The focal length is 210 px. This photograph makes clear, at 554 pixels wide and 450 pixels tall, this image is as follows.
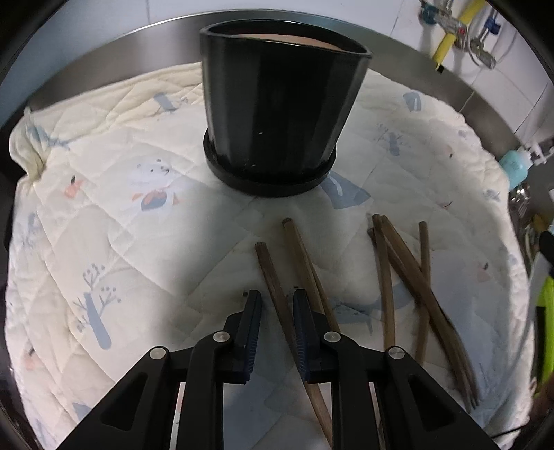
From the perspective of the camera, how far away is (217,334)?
81 millimetres

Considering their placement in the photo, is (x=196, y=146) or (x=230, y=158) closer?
(x=230, y=158)

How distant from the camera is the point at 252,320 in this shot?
9.7cm

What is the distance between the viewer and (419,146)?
0.711ft

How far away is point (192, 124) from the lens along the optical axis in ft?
0.590

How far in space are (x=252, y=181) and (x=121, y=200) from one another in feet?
0.368

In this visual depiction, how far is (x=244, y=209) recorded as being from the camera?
14.9cm

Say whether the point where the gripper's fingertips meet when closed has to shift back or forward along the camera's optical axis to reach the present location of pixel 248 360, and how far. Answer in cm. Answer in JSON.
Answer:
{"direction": "back", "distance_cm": 5.7}

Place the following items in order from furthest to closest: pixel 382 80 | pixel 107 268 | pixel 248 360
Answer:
1. pixel 382 80
2. pixel 107 268
3. pixel 248 360

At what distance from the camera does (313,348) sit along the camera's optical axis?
0.241 feet

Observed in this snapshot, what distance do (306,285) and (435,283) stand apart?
0.390 ft

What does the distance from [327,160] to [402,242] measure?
86 mm

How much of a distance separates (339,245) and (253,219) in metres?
0.063

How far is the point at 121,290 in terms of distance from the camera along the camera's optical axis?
0.373 feet

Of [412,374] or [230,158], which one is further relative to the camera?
[230,158]

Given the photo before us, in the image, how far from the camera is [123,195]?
141 millimetres

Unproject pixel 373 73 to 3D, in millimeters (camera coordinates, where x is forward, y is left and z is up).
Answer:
(214, -138, 242)

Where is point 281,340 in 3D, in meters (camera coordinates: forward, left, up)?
(0.117, -0.002, -0.059)

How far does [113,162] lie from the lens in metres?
0.153

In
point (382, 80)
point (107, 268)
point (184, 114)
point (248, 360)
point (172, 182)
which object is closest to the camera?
point (248, 360)

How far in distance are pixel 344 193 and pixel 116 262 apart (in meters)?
0.184

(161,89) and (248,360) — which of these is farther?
(161,89)

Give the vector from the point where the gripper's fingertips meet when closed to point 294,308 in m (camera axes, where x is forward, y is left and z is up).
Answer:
(-0.016, -0.009, -0.003)

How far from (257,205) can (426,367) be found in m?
0.184

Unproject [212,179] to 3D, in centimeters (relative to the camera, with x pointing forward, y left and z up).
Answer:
(15.6, 5.1, 4.8)

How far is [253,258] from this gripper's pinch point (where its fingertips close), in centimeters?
2.9

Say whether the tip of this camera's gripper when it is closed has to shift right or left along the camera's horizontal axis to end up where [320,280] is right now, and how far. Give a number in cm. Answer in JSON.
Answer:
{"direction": "right", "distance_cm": 2.8}
